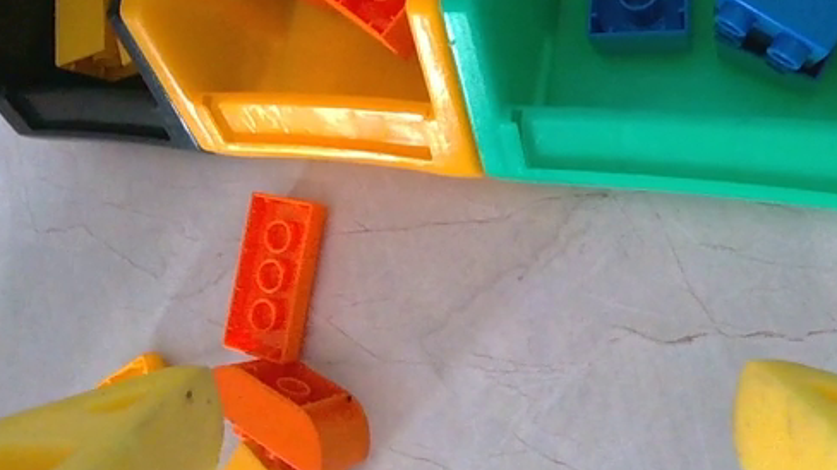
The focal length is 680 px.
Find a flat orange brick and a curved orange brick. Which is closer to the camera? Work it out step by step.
Flat orange brick: at (275, 277), depth ≈ 27.6 cm
Curved orange brick: at (292, 417), depth ≈ 23.4 cm
Comparison: 23.4 < 27.6
Answer: curved orange brick
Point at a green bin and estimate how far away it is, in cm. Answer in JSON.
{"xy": [695, 151], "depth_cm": 18.6}
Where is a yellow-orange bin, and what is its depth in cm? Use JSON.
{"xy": [318, 126], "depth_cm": 23.7}
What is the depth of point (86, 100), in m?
0.290
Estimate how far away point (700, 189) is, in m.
0.193
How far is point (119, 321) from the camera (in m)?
0.316
